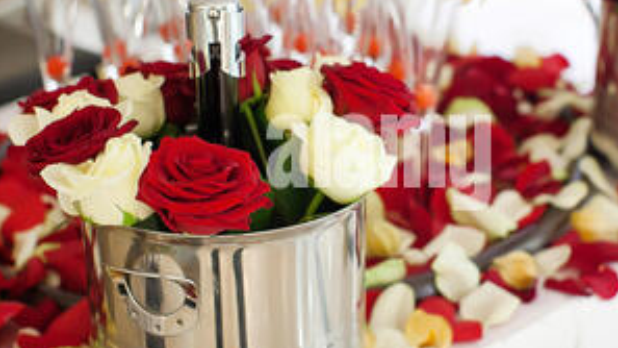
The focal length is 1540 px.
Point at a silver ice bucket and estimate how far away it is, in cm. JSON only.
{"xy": [227, 330], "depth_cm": 107.8}
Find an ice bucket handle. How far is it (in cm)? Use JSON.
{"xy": [148, 315], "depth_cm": 108.3}
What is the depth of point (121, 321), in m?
1.108
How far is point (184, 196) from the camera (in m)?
1.004
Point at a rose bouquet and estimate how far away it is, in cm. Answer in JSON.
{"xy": [209, 180], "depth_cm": 100.4}
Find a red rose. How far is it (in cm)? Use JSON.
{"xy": [202, 186], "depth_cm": 100.3}
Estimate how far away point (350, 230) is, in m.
1.107
